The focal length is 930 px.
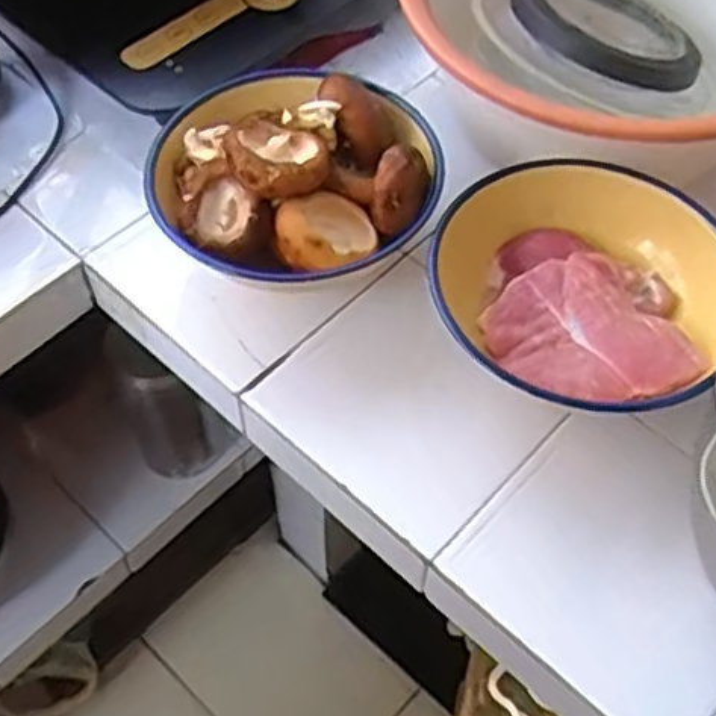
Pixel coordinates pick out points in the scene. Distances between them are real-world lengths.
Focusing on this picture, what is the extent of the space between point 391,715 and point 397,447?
2.150 ft

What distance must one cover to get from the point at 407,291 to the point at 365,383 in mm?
69

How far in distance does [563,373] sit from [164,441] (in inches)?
20.43

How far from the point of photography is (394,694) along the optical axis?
1143mm

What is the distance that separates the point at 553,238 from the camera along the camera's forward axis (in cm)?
57.3

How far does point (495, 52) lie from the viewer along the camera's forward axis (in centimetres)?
60.6

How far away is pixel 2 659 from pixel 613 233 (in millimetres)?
634

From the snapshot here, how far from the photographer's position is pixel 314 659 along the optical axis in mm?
1167

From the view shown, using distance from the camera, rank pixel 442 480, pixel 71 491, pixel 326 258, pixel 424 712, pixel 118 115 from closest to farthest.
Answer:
1. pixel 326 258
2. pixel 442 480
3. pixel 118 115
4. pixel 71 491
5. pixel 424 712

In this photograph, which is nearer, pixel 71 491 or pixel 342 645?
pixel 71 491

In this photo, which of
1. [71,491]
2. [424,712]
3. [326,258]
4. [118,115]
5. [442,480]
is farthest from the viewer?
[424,712]

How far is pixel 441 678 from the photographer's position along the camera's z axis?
1.132 meters

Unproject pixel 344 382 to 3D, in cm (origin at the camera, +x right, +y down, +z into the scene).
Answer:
(-0.9, 1.5, 58.5)

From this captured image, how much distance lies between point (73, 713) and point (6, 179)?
2.304ft

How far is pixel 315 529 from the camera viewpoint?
121.1 cm

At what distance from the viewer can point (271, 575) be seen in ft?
3.977

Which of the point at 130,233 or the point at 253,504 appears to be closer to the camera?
the point at 130,233

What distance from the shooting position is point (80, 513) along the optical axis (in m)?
0.878

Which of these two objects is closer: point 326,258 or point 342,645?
point 326,258

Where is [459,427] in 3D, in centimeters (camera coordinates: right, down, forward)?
(6.4, 4.4, 58.6)

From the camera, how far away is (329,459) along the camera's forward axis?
58.0cm

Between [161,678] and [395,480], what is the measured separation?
68.8cm

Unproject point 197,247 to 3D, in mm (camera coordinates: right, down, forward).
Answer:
(-94, -64, 540)
